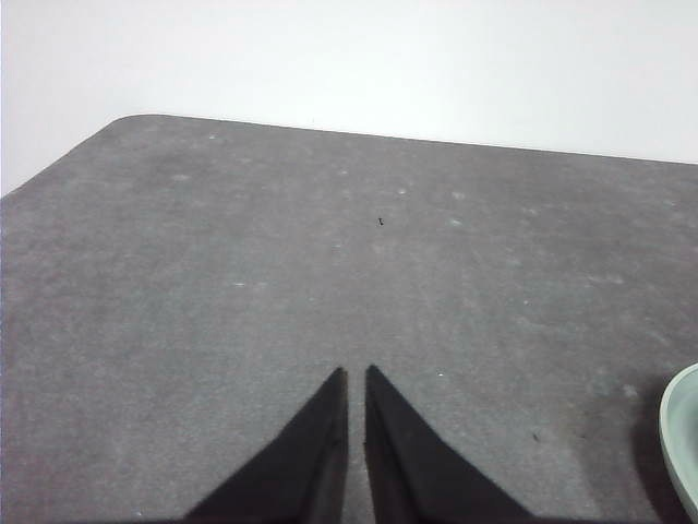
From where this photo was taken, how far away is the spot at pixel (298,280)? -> The camera is 38.3 cm from the spot at pixel (298,280).
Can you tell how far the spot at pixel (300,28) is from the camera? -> Approximately 64.0 cm.
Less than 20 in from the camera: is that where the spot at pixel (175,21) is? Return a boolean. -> false
